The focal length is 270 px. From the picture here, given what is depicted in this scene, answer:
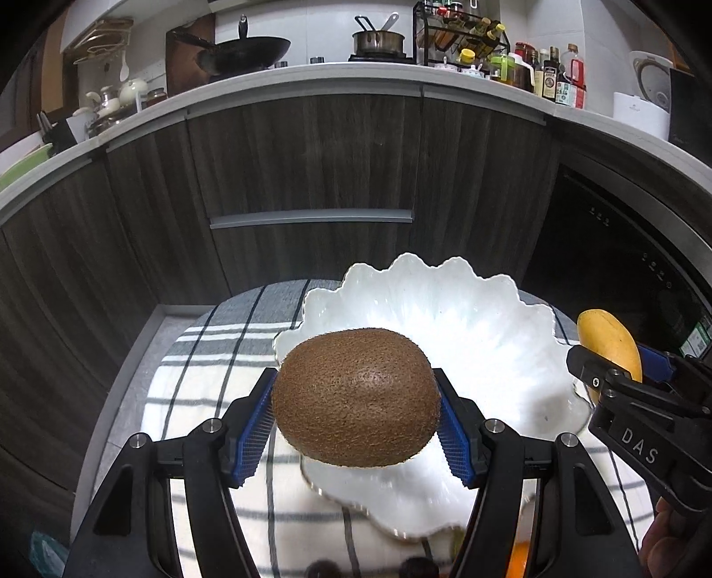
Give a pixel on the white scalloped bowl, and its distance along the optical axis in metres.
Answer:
(445, 311), 0.309 metres

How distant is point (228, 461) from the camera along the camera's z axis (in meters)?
0.060

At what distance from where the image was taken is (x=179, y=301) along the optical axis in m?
0.926

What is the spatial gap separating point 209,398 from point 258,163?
0.581 metres

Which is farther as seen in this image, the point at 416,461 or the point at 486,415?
the point at 486,415

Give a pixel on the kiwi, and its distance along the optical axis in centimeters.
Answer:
(355, 397), 7.7 centimeters

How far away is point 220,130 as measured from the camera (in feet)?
1.738

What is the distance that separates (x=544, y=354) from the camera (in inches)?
9.06

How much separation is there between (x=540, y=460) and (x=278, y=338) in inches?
8.09

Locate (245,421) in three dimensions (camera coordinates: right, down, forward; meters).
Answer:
(-0.034, 0.038, 0.076)

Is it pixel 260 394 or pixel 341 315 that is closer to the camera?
pixel 260 394

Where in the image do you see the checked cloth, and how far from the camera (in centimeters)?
(214, 356), 29.0 centimeters

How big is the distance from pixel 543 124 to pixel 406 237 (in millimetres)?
532

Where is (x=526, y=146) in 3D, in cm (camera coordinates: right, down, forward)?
(46.0, -41.5, 53.0)

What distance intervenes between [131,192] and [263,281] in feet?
1.842

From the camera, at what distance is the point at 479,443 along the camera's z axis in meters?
0.066

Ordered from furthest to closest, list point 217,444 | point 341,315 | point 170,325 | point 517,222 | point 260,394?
point 170,325, point 517,222, point 341,315, point 260,394, point 217,444

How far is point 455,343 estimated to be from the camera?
293 millimetres

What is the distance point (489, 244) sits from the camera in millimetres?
752

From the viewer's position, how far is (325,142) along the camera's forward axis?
57.1cm
